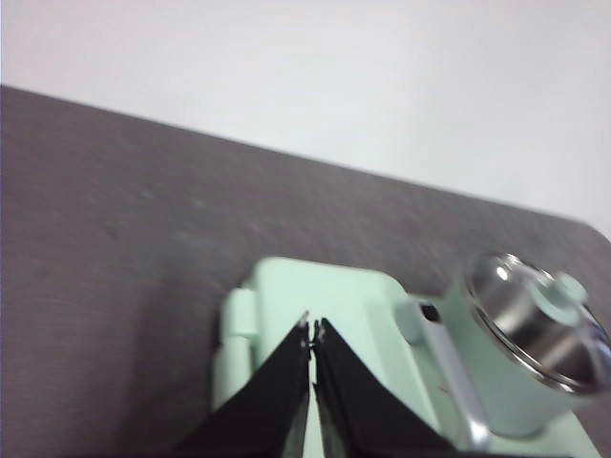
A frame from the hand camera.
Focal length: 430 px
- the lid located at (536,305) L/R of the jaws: right
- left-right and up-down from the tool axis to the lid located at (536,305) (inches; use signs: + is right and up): (8.0, -5.2)
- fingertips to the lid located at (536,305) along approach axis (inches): 9.6
